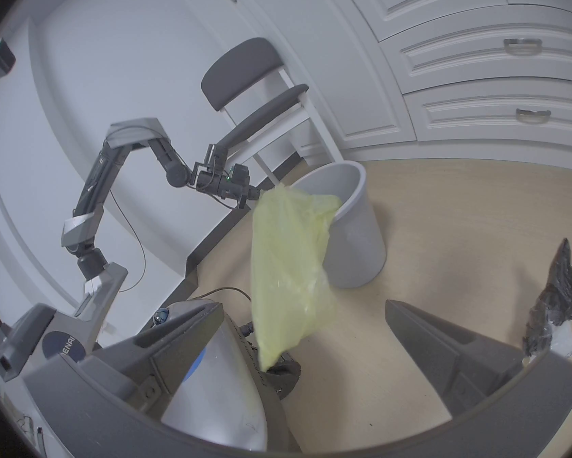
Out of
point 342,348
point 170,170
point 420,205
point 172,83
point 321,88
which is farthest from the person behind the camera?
point 172,83

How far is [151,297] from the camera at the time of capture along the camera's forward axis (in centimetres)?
86.1

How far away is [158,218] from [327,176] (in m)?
1.13

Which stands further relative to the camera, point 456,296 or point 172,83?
point 172,83

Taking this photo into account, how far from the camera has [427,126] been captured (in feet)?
1.37

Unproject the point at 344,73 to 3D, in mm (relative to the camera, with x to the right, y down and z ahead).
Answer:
(203, -565, 479)

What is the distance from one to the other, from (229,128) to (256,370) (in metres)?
1.30

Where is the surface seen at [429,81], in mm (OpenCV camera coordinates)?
(403, -418, 302)

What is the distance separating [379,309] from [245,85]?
96.0 cm

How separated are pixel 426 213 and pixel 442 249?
12.9cm

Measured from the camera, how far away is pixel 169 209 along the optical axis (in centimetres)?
105.0

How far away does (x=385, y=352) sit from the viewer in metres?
0.26

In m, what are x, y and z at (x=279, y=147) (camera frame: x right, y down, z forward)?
(-0.056, -0.641, 1.312)

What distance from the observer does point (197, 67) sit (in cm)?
85.6

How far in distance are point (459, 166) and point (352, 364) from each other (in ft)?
2.14

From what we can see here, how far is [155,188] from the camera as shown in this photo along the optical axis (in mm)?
978

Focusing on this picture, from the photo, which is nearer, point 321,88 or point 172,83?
point 321,88

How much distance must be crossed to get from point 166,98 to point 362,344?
1.52m

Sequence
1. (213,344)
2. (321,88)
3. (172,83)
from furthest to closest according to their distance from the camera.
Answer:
(172,83) → (321,88) → (213,344)

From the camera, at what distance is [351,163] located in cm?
33.4

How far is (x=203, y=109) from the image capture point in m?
0.98

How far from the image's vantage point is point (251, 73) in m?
0.61

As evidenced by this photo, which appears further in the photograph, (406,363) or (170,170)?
(170,170)
